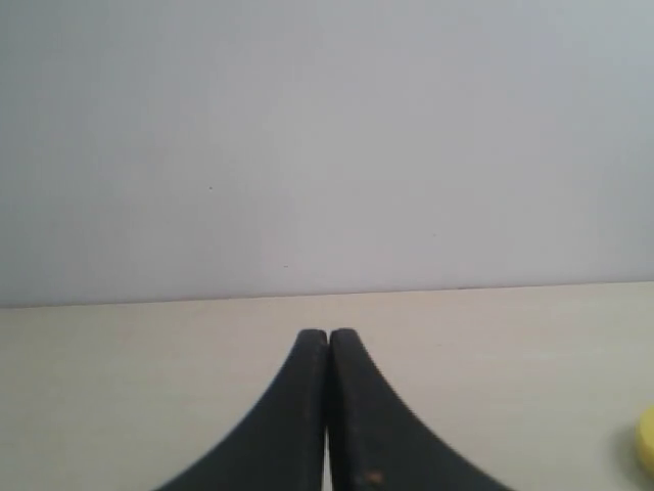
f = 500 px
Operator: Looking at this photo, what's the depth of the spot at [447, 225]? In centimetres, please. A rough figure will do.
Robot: 69 centimetres
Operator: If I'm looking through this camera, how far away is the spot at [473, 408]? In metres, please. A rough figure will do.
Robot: 0.47 metres
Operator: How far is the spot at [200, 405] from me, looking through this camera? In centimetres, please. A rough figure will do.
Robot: 51 centimetres
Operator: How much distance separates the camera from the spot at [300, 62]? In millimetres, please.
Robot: 624 millimetres
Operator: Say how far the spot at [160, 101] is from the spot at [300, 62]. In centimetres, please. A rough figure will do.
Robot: 19 centimetres
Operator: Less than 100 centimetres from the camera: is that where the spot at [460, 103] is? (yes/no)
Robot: yes
